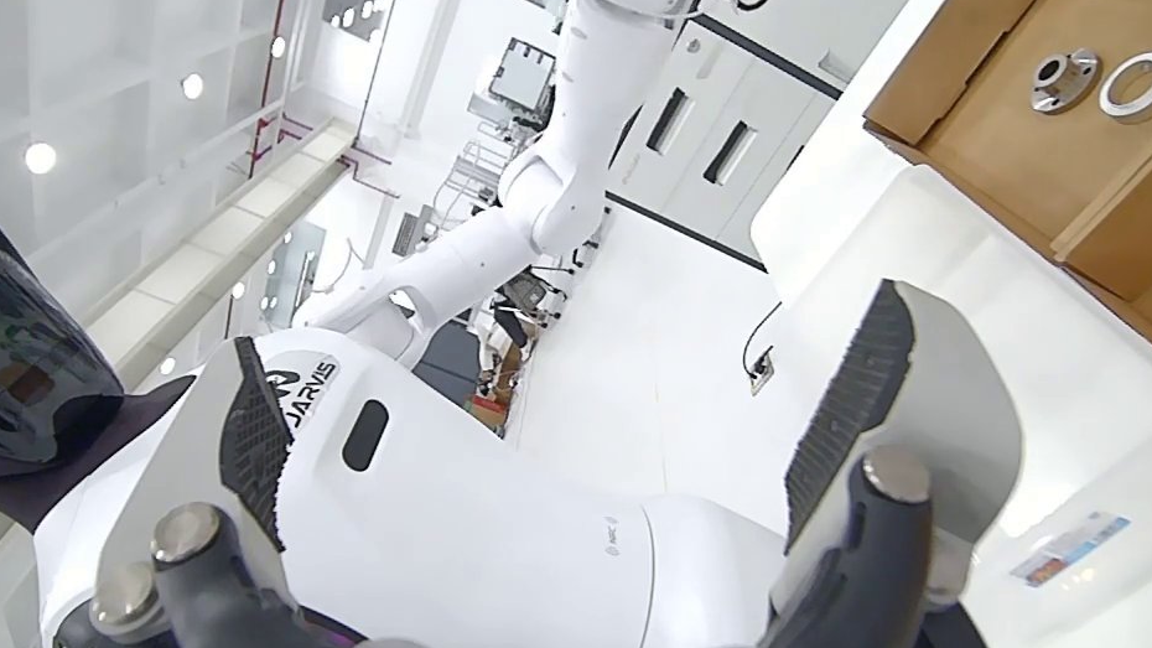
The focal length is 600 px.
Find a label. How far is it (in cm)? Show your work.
Position in the image: (1067, 548)
Endpoints: (1021, 578), (1113, 515)
Apparent span = √((1113 - 1021)² + (578 - 515)²) = 112 px
Real span ≈ 6.6 cm
Distance = focal length × real span / apparent span = 600 × 6.6 / 112 = 35.4 cm
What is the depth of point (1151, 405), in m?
0.32
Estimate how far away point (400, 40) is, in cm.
653.6
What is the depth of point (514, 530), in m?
0.47
